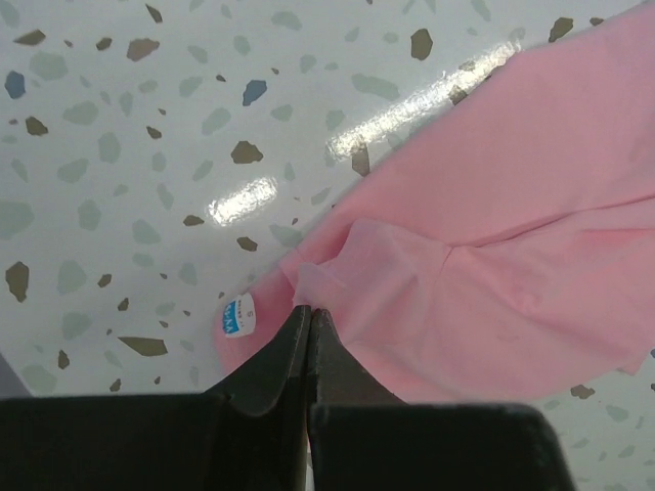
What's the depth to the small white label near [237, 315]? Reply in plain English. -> I'd say 0.239 meters.
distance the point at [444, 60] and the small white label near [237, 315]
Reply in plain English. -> 0.206 meters or so.
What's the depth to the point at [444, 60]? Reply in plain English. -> 0.254 meters from the camera.
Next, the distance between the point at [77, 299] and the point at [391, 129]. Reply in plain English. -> Estimated: 0.236 meters.
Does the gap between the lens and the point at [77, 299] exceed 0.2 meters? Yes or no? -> yes
